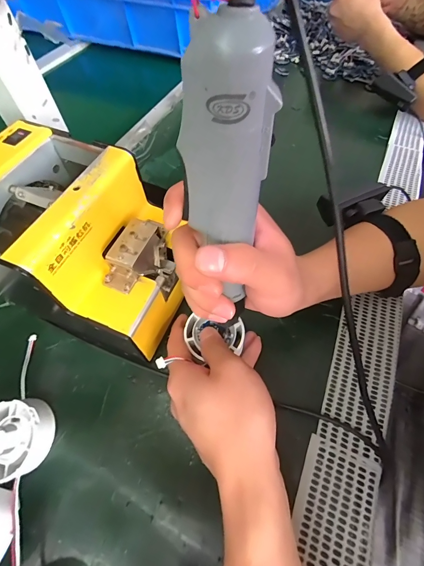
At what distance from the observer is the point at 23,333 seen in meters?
0.340

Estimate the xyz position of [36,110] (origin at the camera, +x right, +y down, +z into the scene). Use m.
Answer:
(-0.181, -0.182, 0.307)

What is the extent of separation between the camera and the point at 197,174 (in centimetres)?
14.7

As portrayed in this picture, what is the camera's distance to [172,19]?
52.2cm

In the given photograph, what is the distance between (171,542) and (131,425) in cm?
8.2

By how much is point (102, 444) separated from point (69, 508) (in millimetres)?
43

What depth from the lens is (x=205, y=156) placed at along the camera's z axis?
5.41 inches

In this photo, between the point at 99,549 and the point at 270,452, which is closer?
the point at 270,452

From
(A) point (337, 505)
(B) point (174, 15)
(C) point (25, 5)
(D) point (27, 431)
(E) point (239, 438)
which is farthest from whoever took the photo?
(C) point (25, 5)

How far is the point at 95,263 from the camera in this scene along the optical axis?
267mm

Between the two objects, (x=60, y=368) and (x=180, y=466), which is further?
(x=60, y=368)

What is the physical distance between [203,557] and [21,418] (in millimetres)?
172

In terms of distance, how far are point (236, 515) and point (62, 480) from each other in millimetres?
157

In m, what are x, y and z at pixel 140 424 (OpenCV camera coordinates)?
(-0.058, 0.113, 0.293)

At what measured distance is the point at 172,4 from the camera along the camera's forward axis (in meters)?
0.503

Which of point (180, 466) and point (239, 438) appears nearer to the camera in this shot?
point (239, 438)

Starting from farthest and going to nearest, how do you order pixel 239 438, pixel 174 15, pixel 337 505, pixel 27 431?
1. pixel 174 15
2. pixel 27 431
3. pixel 337 505
4. pixel 239 438

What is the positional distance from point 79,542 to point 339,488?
19.4cm

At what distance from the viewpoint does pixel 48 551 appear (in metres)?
0.268

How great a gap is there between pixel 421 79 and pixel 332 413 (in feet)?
1.658

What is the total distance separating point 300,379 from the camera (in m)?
0.306

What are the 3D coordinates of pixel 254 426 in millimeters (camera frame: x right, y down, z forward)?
(28, 86, 212)

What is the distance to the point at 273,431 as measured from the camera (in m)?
0.215
